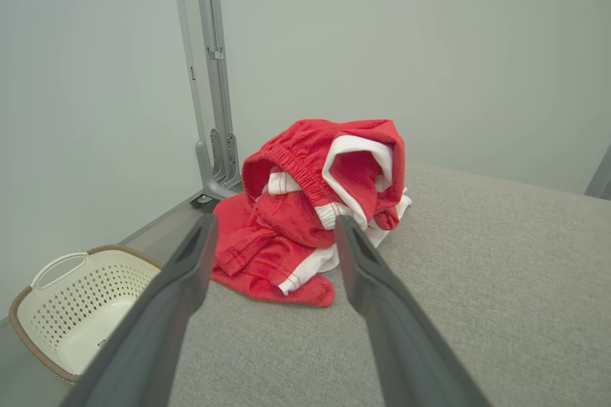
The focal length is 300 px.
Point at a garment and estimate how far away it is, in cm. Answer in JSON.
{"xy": [325, 173], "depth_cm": 24.1}
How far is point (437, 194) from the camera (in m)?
0.398
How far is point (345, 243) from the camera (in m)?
0.093
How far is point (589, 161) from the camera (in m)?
0.579
